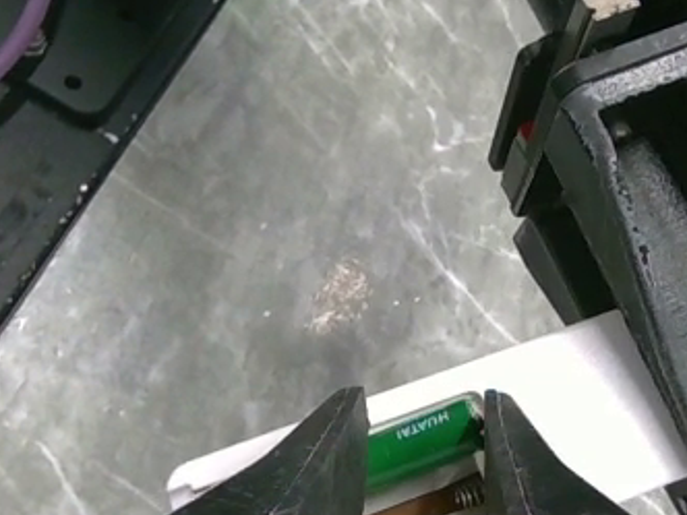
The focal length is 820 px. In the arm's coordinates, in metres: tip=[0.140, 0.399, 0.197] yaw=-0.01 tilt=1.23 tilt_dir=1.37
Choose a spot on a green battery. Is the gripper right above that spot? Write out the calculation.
Green battery: at (431, 431)
Spot straight below the gripper: (417, 415)
Offset right in the picture ≈ 0.003 m
Offset up in the picture ≈ -0.003 m
Picture right, in the arm's axes = (cos(yaw), sin(yaw)) = (cos(-0.01), sin(-0.01)) = (1.000, -0.010)
Picture up, in the arm's axes = (-sin(yaw), cos(yaw)) = (0.010, 1.000)
Move = offset right * picture right + offset up * picture up = 0.003 * (1.000, -0.010) + (-0.003) * (0.010, 1.000) = (0.003, -0.003) m
New position = tip + move = (0.140, 0.399) + (0.003, -0.003) = (0.143, 0.396) m
Distance to move = sqrt(0.003^2 + (-0.003)^2) = 0.004 m
Lined up (within 0.02 m)? 0.004 < 0.02, so yes
